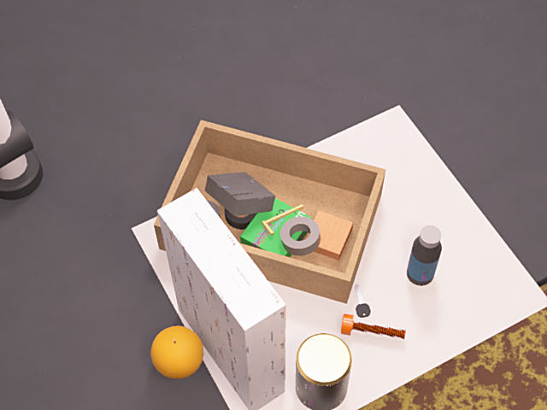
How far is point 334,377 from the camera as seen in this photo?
125.5 cm

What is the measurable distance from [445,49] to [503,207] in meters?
0.33

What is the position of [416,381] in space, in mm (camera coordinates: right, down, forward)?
(327, 404, 2204)

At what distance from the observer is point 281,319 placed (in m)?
1.14

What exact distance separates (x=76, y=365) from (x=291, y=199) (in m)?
0.42

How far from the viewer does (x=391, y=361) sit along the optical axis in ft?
4.54

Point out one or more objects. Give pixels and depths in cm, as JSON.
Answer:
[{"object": "bolt", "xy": [368, 328], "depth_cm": 139.0}]

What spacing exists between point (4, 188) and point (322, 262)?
0.51 metres

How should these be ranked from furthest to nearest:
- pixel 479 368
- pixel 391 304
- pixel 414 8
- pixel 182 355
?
pixel 479 368, pixel 414 8, pixel 391 304, pixel 182 355

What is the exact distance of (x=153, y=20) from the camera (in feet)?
5.66

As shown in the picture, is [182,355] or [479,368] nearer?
[182,355]

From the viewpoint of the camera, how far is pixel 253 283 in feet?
3.70

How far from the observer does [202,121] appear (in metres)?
1.51

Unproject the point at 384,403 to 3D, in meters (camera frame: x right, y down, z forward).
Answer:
(0.250, 0.449, 2.178)

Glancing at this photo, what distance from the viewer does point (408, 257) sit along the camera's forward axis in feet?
4.83

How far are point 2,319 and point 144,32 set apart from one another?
57.9 centimetres

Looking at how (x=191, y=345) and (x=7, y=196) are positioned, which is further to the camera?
(x=7, y=196)

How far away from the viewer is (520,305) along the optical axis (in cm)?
142.8
